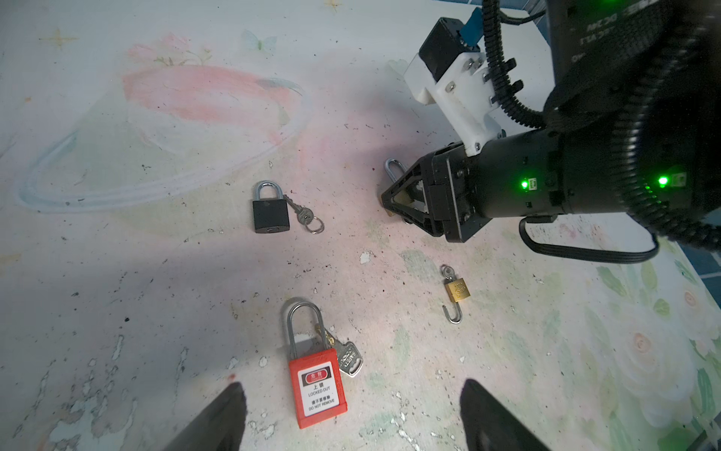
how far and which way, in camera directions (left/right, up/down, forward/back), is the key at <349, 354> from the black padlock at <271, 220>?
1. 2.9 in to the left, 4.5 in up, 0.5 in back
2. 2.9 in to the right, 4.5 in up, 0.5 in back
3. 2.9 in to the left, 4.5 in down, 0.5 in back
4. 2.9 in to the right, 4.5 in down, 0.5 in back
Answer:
4
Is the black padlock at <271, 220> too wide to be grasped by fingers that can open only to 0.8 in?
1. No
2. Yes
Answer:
2
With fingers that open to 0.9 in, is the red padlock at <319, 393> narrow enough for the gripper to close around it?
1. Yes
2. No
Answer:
2
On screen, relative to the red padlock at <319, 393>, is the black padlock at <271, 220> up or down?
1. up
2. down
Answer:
1
